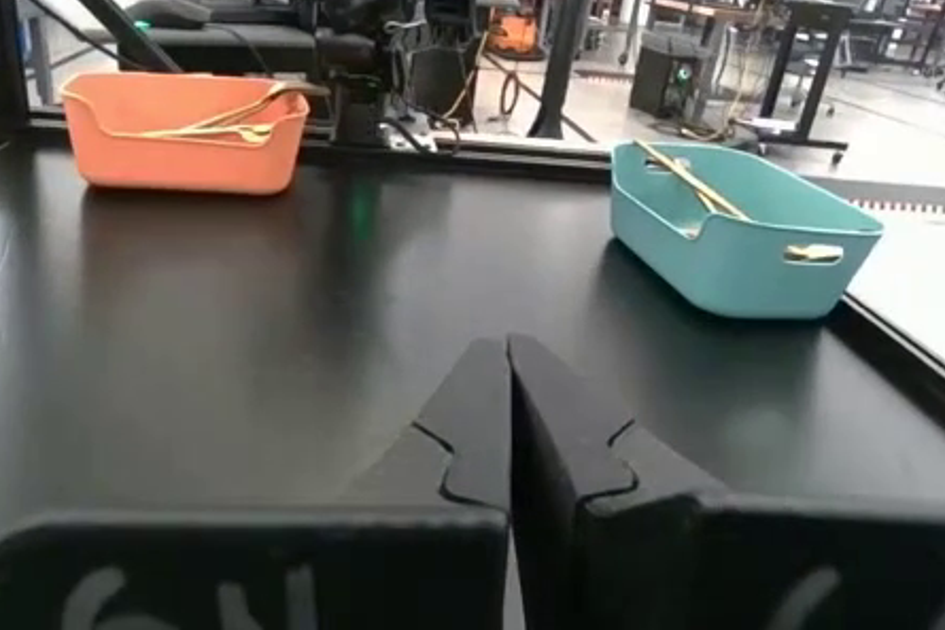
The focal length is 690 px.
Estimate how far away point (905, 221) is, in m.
3.701
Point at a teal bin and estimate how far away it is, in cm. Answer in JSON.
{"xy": [718, 255], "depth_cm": 50.0}
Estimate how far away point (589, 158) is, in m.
0.821
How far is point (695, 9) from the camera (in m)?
4.385
